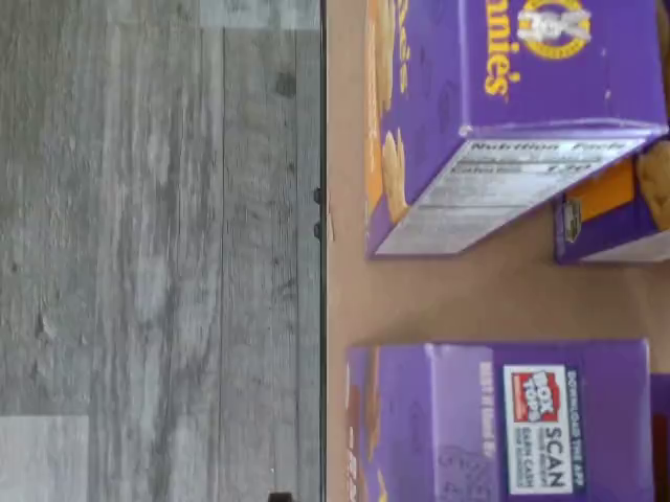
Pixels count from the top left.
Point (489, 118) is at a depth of 136mm.
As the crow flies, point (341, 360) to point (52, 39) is 279mm.
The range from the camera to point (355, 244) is 334mm.
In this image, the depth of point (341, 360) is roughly 324mm.
